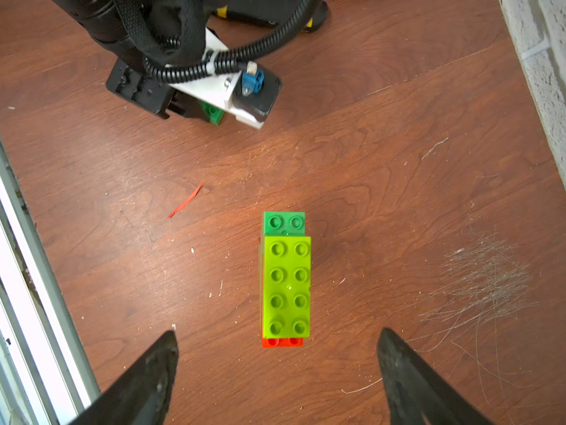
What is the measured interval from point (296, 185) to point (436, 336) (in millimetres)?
289

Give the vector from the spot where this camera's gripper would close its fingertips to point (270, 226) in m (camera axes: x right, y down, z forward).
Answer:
(-0.009, -0.040, 0.080)

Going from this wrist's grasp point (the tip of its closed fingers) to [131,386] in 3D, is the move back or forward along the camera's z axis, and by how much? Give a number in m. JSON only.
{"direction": "back", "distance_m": 0.028}

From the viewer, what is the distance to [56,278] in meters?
0.28

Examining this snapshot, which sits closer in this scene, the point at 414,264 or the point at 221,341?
the point at 221,341

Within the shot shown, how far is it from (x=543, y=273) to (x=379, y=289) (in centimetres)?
27.1

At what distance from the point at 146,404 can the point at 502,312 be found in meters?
0.48

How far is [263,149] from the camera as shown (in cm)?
31.0

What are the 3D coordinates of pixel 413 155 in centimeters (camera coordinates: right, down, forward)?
(18.5, -7.6, 34.0)

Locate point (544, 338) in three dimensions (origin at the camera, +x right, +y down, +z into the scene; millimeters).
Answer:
(404, 181, 378)

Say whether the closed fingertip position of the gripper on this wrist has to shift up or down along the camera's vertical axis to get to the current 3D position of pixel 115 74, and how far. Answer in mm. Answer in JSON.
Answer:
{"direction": "up", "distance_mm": 154}

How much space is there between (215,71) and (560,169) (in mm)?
526

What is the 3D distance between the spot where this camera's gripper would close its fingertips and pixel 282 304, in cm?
6.2

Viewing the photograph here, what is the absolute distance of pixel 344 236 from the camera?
0.33 meters

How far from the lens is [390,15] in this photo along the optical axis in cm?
33.0

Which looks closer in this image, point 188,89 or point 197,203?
point 188,89

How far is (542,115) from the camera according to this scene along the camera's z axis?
1.218 feet

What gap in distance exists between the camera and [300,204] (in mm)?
318

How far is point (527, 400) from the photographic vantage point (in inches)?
14.80

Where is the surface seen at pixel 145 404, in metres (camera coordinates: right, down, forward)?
(-0.043, 0.056, 0.075)

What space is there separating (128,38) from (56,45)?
0.676 ft

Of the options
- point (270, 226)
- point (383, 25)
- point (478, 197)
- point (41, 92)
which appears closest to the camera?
point (270, 226)

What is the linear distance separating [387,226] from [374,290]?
3.39 inches

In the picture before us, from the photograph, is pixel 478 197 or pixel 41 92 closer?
pixel 41 92

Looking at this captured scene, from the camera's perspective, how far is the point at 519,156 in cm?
36.5

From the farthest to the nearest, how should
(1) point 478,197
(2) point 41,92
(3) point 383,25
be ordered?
(1) point 478,197 > (3) point 383,25 > (2) point 41,92

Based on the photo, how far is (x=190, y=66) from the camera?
6.34 inches
